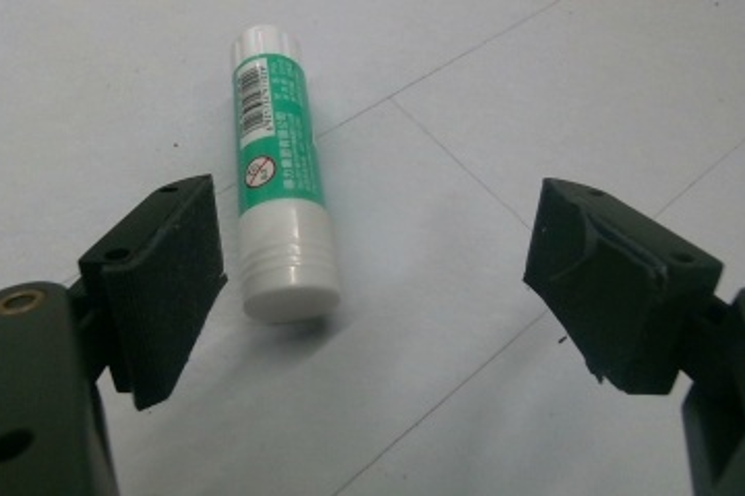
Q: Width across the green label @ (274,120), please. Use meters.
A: ~0.022 m
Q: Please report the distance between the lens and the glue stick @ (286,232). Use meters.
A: ~0.113 m
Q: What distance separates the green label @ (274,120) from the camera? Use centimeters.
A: ~12.9 cm
